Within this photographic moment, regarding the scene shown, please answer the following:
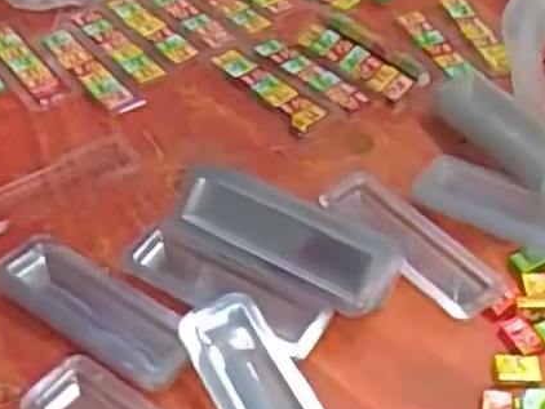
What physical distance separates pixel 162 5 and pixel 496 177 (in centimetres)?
35.8

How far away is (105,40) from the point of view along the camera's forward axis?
0.704 meters

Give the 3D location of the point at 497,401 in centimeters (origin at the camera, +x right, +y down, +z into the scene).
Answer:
(12.7, 11.1, 44.9)

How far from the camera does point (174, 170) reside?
0.594 meters

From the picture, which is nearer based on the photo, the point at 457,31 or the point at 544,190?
the point at 544,190

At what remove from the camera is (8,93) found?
65.6 centimetres

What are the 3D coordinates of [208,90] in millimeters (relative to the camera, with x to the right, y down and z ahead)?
(-53, -94, 665)

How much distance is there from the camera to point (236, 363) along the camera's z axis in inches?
17.26

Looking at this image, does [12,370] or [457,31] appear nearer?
[12,370]

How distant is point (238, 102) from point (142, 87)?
8.6 centimetres

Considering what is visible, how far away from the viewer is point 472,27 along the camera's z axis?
724 mm

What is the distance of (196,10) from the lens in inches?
29.09

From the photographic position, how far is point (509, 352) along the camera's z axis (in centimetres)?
47.8

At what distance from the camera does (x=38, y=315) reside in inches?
19.72

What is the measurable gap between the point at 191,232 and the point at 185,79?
0.689 ft

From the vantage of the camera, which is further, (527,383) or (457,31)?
(457,31)

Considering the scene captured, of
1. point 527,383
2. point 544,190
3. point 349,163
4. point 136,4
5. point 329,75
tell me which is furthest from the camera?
point 136,4

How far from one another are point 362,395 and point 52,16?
1.507ft

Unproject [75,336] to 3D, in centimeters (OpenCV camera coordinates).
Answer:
(-11.8, 7.9, 48.7)

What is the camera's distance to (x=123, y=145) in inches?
24.33

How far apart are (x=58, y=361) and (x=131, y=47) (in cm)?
32.5

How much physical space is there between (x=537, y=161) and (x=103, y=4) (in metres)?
0.422

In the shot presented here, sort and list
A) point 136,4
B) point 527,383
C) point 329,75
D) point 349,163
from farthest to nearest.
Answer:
1. point 136,4
2. point 329,75
3. point 349,163
4. point 527,383
